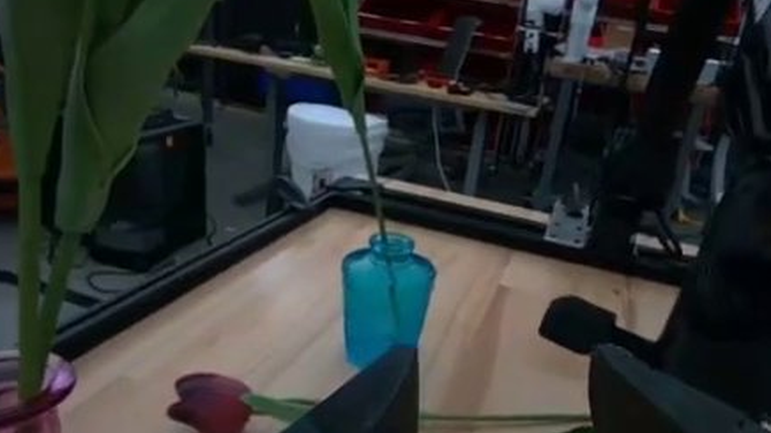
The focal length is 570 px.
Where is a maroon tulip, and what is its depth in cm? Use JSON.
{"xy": [213, 405], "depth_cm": 34.2}
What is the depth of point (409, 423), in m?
0.090
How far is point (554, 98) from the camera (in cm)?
275.0
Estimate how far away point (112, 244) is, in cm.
229.6
